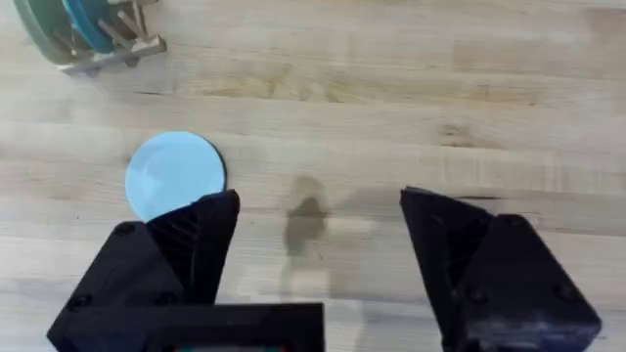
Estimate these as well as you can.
**Question:** please estimate depth for the surface at (571, 181)
1. 0.229 meters
2. 0.404 meters
**Answer:** 2.

**Question:** please estimate depth for the surface at (602, 139)
1. 0.253 meters
2. 0.157 meters
3. 0.410 meters
4. 0.097 meters
**Answer:** 3.

**Question:** please estimate depth for the surface at (43, 90)
1. 0.935 meters
2. 0.441 meters
**Answer:** 2.

**Question:** please estimate depth for the surface at (67, 27)
1. 0.390 meters
2. 0.252 meters
3. 0.604 meters
**Answer:** 1.

**Question:** please estimate depth for the surface at (409, 313)
1. 1.999 meters
2. 0.674 meters
3. 1.160 meters
4. 0.391 meters
**Answer:** 4.

**Question:** please estimate depth for the surface at (588, 67)
1. 0.422 meters
2. 0.717 meters
3. 2.068 meters
4. 1.218 meters
**Answer:** 1.

**Question:** Q: distance between the surface at (588, 67) and the surface at (409, 313)?
1. 0.162 meters
2. 0.356 meters
**Answer:** 2.

**Question:** From where this photo was taken, how far away is the surface at (595, 261)?
1. 0.391 meters
2. 1.742 meters
3. 0.826 meters
4. 3.676 meters
**Answer:** 1.

